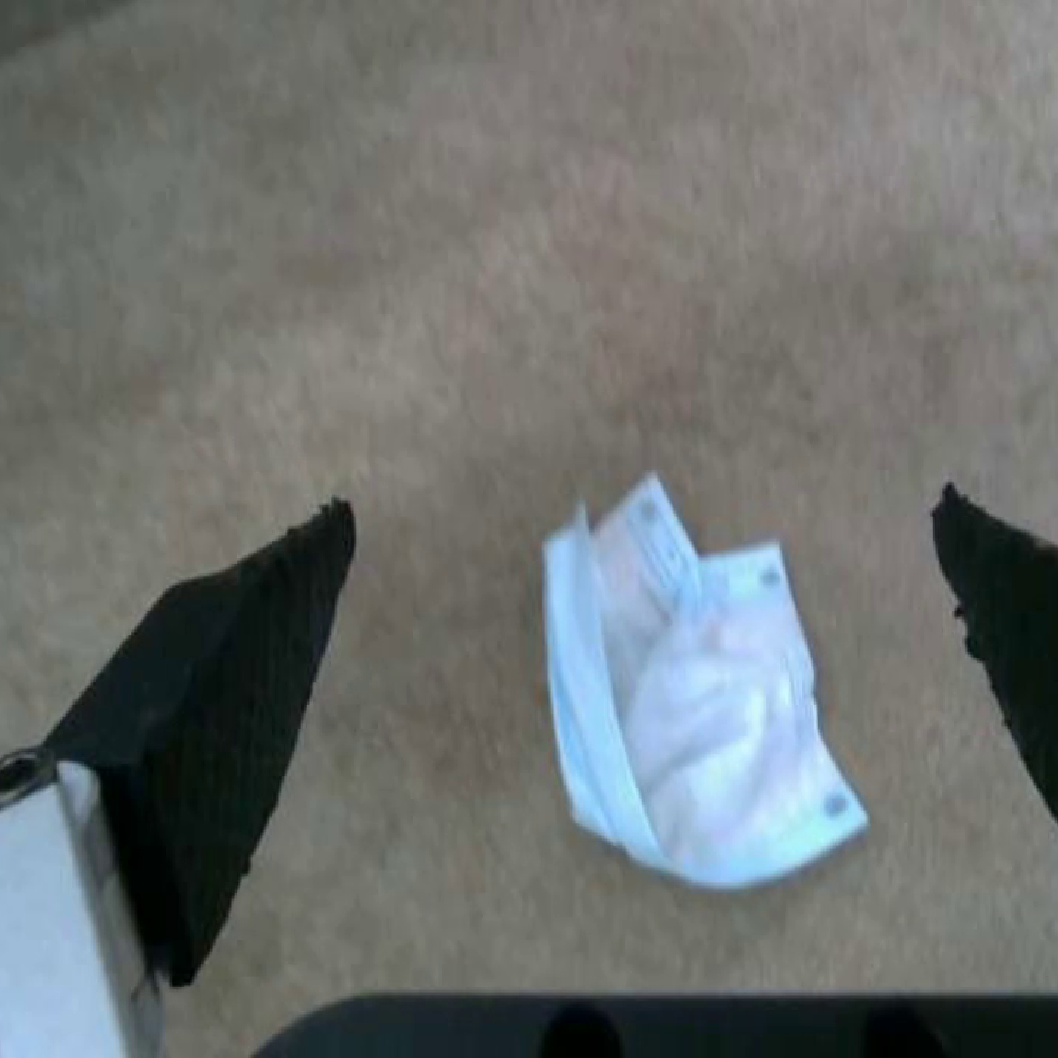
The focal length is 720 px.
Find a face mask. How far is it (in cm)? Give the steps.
Position in the image: (694, 758)
Endpoints: (556, 728), (806, 647)
Apparent span = √((806 - 556)² + (728 - 647)²) = 263 px
Physical span ≈ 9.0 cm
Distance = focal length · physical span / apparent span = 720 · 9.0 / 263 = 24.6 cm
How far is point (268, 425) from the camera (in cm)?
33.4
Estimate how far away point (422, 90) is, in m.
0.428
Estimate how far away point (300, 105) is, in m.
0.436
